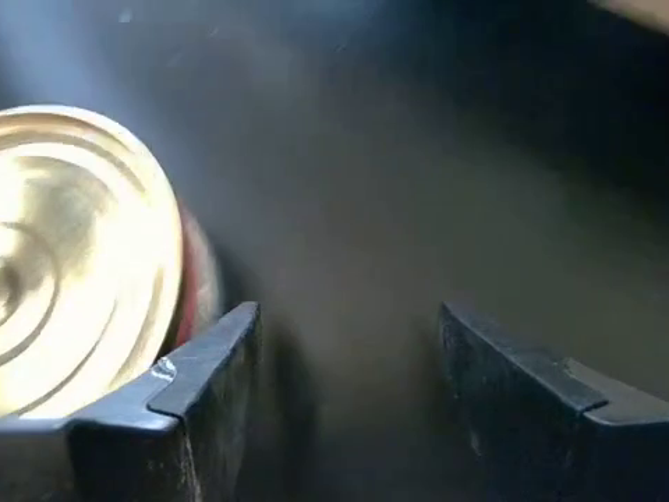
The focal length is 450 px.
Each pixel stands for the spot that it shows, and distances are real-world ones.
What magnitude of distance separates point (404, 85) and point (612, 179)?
0.238 feet

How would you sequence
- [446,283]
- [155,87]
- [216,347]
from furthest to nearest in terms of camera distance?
[155,87] > [446,283] > [216,347]

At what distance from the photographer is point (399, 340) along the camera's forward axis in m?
0.131

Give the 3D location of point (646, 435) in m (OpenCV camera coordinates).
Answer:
(0.034, 0.020, 0.050)

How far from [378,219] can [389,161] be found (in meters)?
0.022

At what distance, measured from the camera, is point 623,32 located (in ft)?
0.515

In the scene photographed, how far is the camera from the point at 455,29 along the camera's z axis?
0.165 m

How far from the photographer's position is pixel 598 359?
0.124 metres

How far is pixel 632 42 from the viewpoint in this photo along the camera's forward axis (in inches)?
6.11

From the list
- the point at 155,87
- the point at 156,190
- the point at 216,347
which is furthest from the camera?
the point at 155,87

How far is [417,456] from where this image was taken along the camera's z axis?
0.386 ft

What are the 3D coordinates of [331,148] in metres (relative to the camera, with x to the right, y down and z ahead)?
(-0.001, -0.035, 0.155)

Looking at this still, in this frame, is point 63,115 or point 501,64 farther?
point 501,64

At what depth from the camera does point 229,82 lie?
0.168 meters

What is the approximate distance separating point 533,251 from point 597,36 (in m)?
0.083

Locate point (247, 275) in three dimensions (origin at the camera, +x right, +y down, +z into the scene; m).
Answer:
(-0.027, 0.008, 0.140)

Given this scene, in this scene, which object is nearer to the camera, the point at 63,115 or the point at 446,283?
the point at 63,115

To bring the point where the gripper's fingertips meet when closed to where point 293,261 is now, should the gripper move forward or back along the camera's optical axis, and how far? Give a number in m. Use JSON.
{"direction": "forward", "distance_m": 0.032}

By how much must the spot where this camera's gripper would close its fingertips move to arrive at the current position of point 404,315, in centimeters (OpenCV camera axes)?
(1.4, 0.1, 2.3)

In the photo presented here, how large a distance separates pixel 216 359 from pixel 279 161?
0.094 meters

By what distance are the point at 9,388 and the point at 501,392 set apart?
9.5 centimetres

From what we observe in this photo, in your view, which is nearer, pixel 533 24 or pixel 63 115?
pixel 63 115

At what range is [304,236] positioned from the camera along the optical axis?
0.144 m

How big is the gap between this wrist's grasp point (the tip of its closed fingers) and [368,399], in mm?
27

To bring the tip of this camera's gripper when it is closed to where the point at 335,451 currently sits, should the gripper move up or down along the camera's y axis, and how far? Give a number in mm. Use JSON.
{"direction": "down", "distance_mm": 35}

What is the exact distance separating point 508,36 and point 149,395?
0.163m

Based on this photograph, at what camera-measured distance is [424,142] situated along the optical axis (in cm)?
15.2
